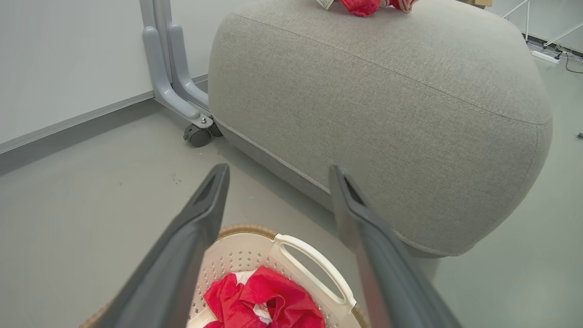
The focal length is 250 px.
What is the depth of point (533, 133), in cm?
26.8
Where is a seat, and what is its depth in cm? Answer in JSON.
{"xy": [379, 100], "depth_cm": 32.1}
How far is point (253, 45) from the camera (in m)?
0.409
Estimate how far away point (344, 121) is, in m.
0.353
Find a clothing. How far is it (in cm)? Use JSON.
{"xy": [260, 315], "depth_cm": 31.8}
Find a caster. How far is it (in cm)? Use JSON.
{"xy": [197, 134], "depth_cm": 61.6}
